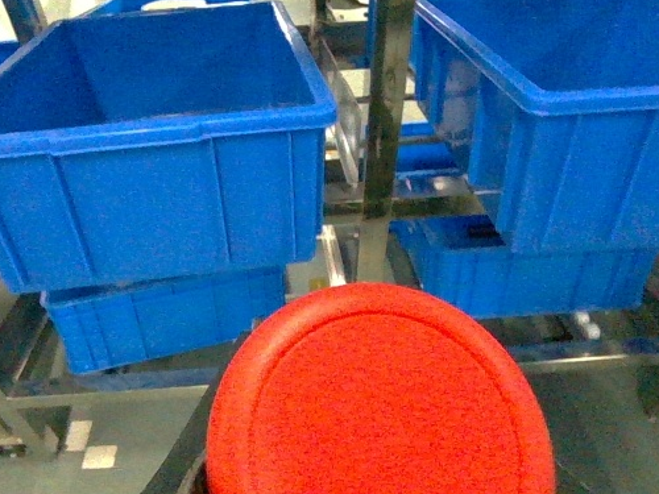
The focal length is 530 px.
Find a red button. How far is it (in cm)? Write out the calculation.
Location: (380, 420)
Edges: (211, 409), (541, 409)
Size in the image = 541 - 211 = 330 px
Actual size ≈ 4.1 cm
Distance = focal length × actual size / size in the image = 530 × 4.1 / 330 = 6.6 cm
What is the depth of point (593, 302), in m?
1.008
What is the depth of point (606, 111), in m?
0.433
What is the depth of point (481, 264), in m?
0.952
